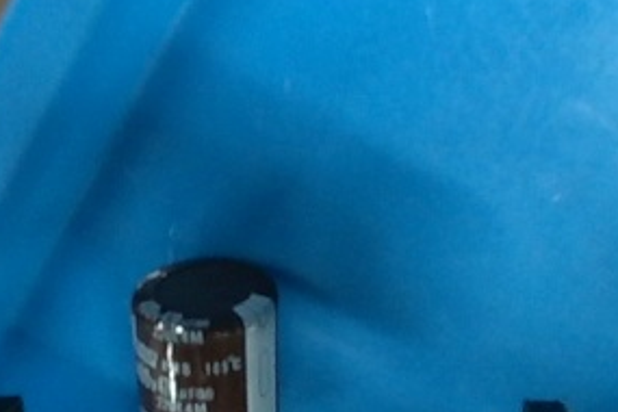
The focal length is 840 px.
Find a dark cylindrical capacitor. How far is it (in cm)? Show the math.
Position in the image: (200, 313)
Edges: (140, 388), (277, 386)
Apparent size = sqrt((277 - 140)**2 + (388 - 386)**2) = 137 px
Actual size ~ 2.7 cm
Depth = focal length * actual size / apparent size = 840 * 2.7 / 137 = 16.6 cm
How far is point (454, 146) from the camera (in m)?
0.172
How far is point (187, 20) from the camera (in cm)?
16.6
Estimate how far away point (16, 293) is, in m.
0.183
